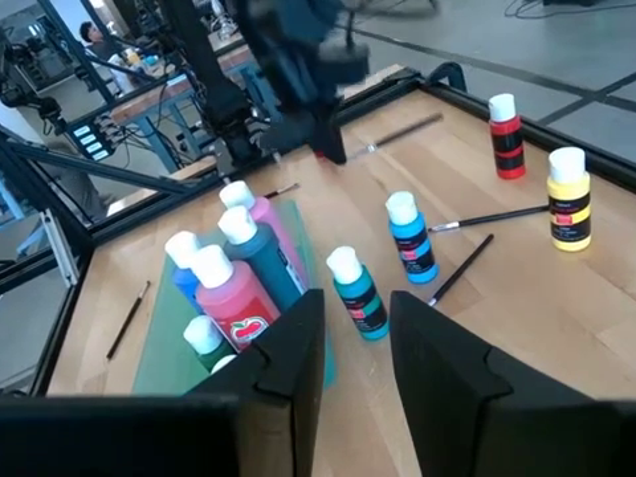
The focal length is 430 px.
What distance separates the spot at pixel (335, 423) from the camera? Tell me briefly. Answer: It's roughly 367 millimetres from the lens.
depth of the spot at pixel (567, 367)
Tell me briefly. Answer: The camera is 328 millimetres from the spot at pixel (567, 367).
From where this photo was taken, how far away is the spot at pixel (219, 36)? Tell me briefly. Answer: Roughly 2372 millimetres from the viewpoint.
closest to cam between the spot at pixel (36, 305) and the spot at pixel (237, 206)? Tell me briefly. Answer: The spot at pixel (237, 206) sits closer.
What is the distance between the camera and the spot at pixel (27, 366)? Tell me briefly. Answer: Around 2162 millimetres.
